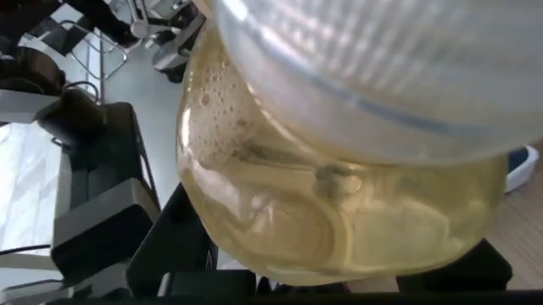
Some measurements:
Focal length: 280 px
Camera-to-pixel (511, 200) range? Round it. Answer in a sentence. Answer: The distance from the camera to pixel (511, 200) comes out to 28 cm.
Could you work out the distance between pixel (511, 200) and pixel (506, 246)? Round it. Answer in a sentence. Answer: From pixel (511, 200) to pixel (506, 246) it is 5 cm.
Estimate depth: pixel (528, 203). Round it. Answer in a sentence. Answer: From the lens, pixel (528, 203) is about 28 cm away.
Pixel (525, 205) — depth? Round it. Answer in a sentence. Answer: In camera coordinates, pixel (525, 205) has a depth of 28 cm.
